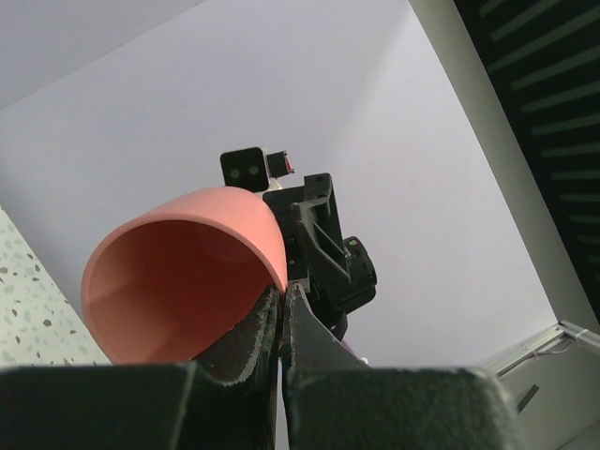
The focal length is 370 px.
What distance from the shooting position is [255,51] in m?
0.75

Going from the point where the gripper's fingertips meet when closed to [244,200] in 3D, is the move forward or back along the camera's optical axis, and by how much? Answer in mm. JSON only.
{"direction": "forward", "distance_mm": 21}

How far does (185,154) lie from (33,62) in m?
0.33

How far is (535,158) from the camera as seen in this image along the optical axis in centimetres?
228.1

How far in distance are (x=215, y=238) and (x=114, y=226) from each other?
0.65 meters

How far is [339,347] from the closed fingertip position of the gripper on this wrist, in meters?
0.07

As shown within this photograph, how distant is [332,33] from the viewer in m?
0.76

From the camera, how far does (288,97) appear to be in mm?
767

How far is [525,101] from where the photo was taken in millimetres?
2128

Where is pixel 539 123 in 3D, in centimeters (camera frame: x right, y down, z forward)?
(136.9, -61.4, 211.9)

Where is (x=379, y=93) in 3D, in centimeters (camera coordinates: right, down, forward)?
(15.7, -28.9, 78.2)

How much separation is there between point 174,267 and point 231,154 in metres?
0.17

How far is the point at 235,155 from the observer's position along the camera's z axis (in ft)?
1.10

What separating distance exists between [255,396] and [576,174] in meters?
2.58

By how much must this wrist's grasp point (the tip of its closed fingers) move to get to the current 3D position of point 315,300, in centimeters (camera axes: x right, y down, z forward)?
(1.8, 4.8, 21.6)

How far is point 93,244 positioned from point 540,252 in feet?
8.59

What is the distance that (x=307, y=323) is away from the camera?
100 millimetres

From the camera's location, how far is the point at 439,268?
0.84 meters

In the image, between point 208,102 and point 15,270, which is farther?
point 208,102

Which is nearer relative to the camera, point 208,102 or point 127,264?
point 127,264

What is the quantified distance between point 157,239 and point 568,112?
7.714ft

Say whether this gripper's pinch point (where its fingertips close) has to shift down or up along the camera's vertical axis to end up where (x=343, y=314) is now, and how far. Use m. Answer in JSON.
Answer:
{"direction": "down", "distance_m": 0.065}

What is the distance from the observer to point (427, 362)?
861 mm

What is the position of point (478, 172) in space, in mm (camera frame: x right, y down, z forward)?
(389, -126, 820)

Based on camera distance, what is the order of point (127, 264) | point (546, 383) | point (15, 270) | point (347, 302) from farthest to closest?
point (546, 383)
point (15, 270)
point (347, 302)
point (127, 264)

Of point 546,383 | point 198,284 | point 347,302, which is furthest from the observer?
point 546,383

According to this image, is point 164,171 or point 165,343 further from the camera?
point 164,171
